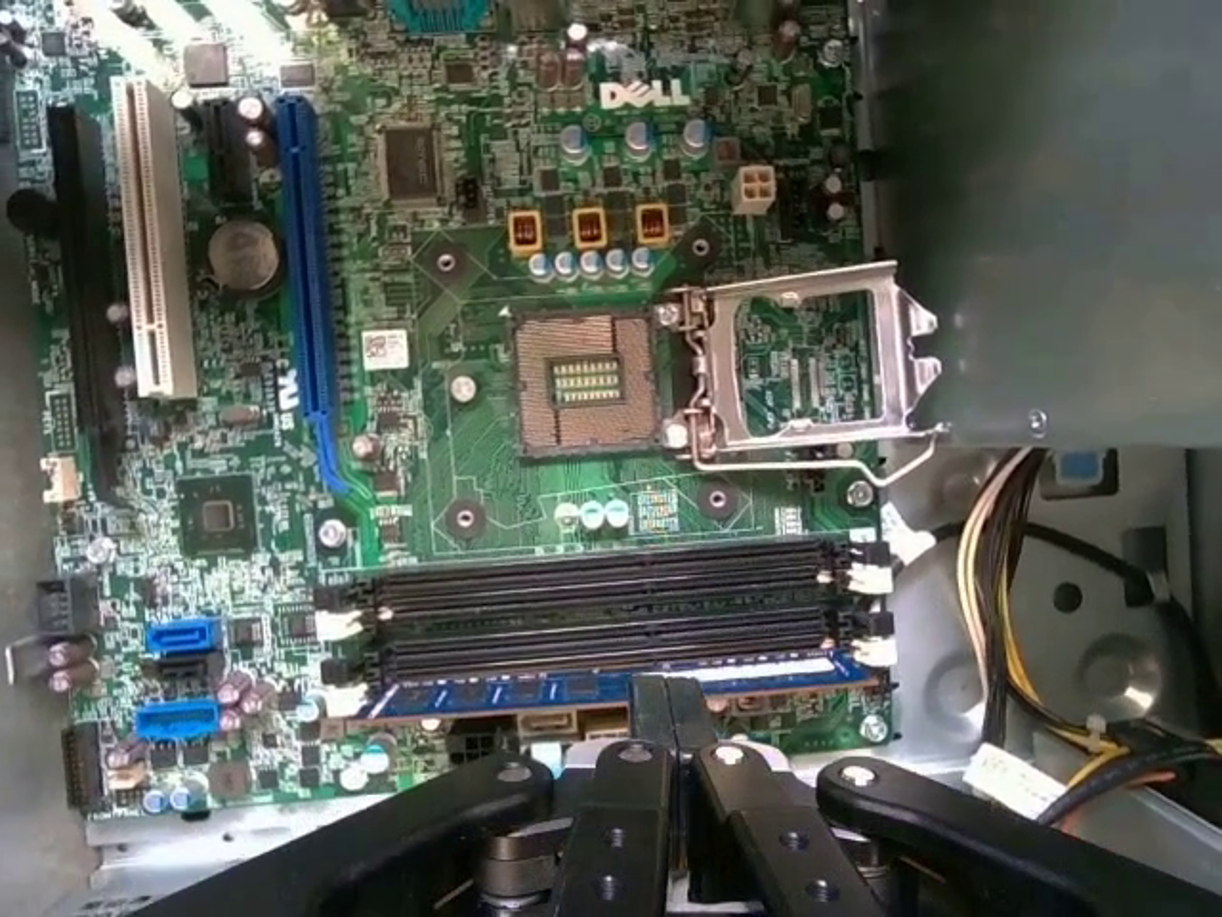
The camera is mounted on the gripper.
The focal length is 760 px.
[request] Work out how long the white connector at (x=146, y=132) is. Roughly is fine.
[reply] around 9 cm
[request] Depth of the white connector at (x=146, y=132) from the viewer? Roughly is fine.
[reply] around 20 cm
